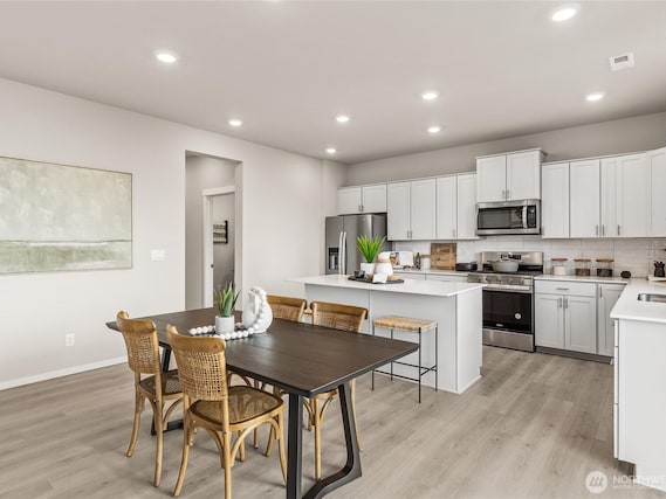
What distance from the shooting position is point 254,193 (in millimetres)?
5541

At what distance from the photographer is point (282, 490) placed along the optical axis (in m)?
2.06

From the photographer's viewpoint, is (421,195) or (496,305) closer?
(496,305)

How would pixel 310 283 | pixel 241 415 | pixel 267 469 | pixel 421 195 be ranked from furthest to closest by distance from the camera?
pixel 421 195 → pixel 310 283 → pixel 267 469 → pixel 241 415

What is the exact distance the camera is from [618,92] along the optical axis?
12.7 feet

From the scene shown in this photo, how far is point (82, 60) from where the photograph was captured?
120 inches

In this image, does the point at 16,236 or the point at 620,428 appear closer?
the point at 620,428

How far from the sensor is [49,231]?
3.62 m

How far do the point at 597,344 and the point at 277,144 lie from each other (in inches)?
179

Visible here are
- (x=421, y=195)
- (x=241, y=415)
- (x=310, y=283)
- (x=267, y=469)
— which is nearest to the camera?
(x=241, y=415)

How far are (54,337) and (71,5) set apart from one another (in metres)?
2.84

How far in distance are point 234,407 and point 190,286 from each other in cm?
497

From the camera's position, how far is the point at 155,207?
4.43 m

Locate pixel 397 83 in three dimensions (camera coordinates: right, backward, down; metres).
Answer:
(0.56, -3.59, -1.46)

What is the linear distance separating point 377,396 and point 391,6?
2.84m

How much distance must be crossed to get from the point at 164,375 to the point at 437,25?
9.20ft

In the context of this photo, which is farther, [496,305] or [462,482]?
[496,305]

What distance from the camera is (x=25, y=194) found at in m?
3.46

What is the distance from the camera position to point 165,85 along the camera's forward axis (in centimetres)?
356

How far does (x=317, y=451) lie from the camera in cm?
214

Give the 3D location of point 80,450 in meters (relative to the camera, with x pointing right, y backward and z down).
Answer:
(-1.55, -2.42, 1.23)

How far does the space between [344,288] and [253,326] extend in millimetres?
1861

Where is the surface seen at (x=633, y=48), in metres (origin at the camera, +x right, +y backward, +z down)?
(2.16, -2.99, -1.45)
